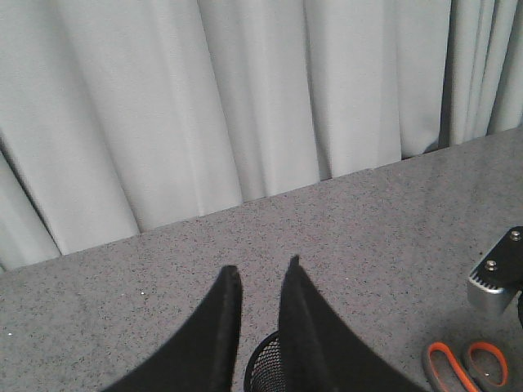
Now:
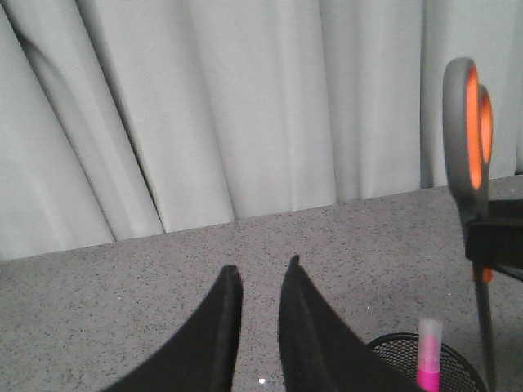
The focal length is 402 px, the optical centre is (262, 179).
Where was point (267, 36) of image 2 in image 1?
[149, 41]
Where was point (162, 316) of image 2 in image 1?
[59, 346]
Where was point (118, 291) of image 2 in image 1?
[6, 327]
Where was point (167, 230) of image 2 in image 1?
[64, 252]
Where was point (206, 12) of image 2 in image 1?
[78, 18]
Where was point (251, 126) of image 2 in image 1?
[145, 135]
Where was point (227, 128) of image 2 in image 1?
[119, 138]
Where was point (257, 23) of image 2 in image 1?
[137, 28]
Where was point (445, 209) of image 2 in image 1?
[342, 198]
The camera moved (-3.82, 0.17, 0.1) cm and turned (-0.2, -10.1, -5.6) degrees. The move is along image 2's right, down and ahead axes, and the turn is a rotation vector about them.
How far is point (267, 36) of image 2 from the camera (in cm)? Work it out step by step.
Same point in image 1: (149, 41)
Lens distortion: small
Without the rotation = (149, 41) rotated by (0.2, 10.1, 5.6) degrees = (236, 37)
Parallax in x = 236 − 267 = -31 px
Pixels from centre = 236 − 262 = -26 px
Depth = (focal length × move right − pixels from centre × move ahead) / parallax = (402 × (-3.82) − (-26) × 0.1) / (-31) = (-1535.64 − (-2.6)) / (-31) = -1533.04 / (-31) = 49.5 cm
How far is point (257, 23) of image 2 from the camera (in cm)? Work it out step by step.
Same point in image 1: (137, 28)
Lens distortion: small
Without the rotation = (137, 28) rotated by (0.2, 10.1, 5.6) degrees = (226, 24)
Parallax in x = 226 − 257 = -31 px
Pixels from centre = 226 − 262 = -36 px
Depth = (focal length × move right − pixels from centre × move ahead) / parallax = (402 × (-3.82) − (-36) × 0.1) / (-31) = (-1535.64 − (-3.6)) / (-31) = -1532.04 / (-31) = 49.4 cm
